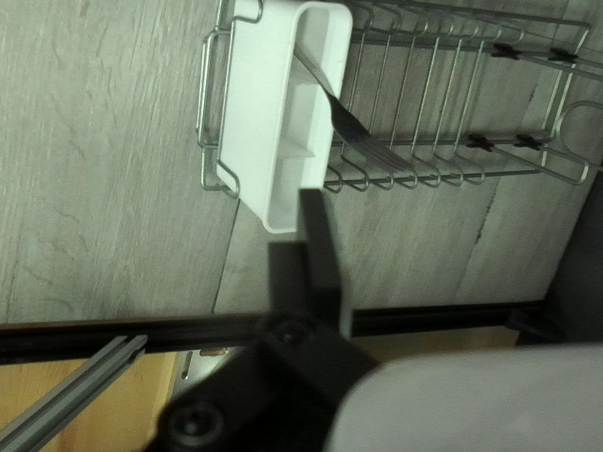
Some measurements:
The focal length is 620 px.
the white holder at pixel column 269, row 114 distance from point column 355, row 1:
0.162 m
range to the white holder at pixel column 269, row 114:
0.406 m
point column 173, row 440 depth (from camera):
0.096 m
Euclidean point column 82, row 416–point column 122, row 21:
0.349 m
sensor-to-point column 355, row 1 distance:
0.506 m
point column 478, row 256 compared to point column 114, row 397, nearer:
Point column 114, row 397
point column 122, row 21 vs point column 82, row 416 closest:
Point column 122, row 21
